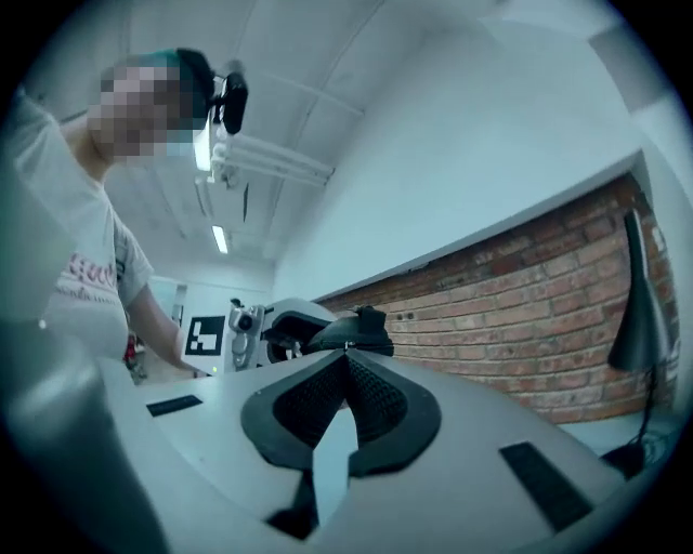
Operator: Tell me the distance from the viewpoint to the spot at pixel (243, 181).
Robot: Maybe 196 cm.
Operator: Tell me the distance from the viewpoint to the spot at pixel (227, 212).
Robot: Maybe 250 cm.
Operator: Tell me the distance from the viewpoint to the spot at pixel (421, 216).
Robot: Maybe 67 cm.
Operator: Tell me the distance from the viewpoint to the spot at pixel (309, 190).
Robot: Maybe 227 cm.
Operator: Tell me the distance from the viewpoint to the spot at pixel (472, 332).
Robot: Maybe 52 cm.
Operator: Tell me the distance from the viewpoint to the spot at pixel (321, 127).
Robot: Maybe 144 cm.
